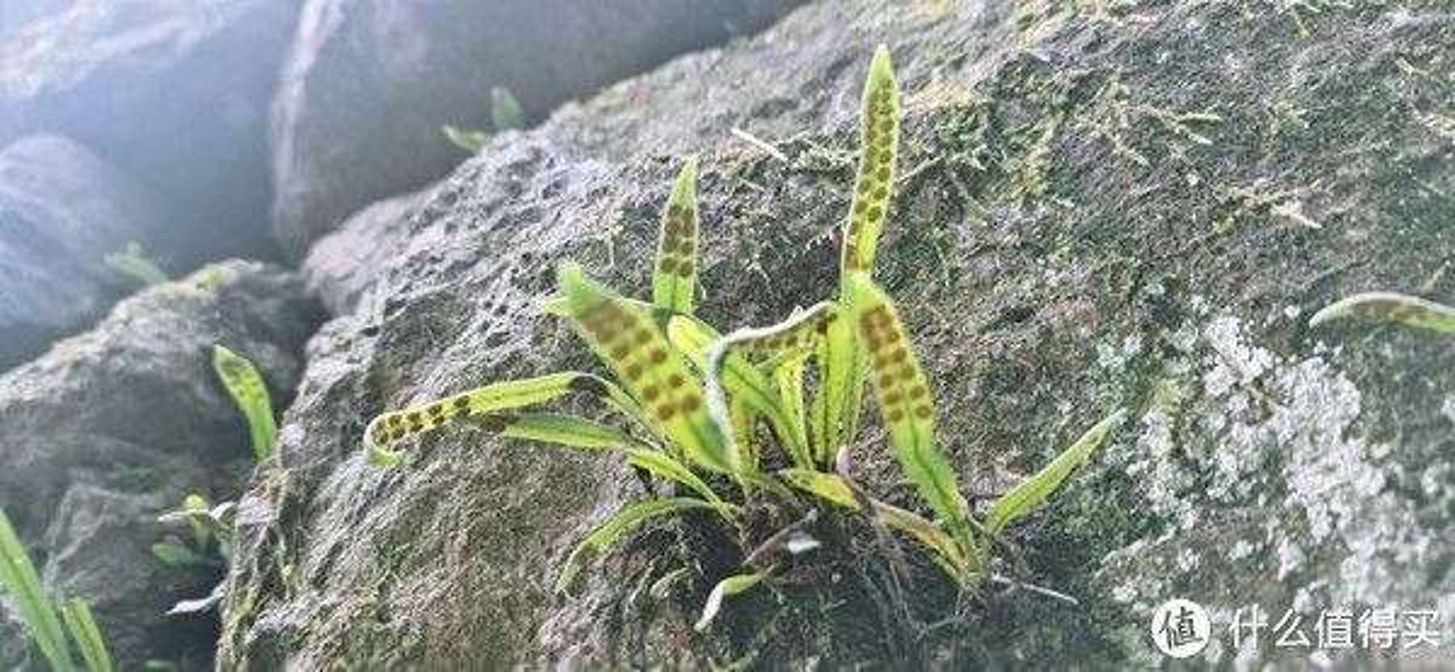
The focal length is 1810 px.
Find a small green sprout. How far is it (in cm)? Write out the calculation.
Pixel: (750, 389)
Edge pixels: (379, 418), (1114, 418)
Apparent size = 1114 - 379 = 735 px
Real size ≈ 12.6 cm
Depth = focal length · real size / apparent size = 1810 · 12.6 / 735 = 31.0 cm
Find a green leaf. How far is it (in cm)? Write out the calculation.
Pixel: (483, 406)
Edge pixels: (364, 433), (612, 384)
Apparent size = √((612 - 364)² + (433 - 384)²) = 253 px
Real size ≈ 4.5 cm
Depth = focal length · real size / apparent size = 1810 · 4.5 / 253 = 32.2 cm
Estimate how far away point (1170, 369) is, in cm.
33.1
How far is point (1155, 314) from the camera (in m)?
0.338
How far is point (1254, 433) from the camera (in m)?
0.313
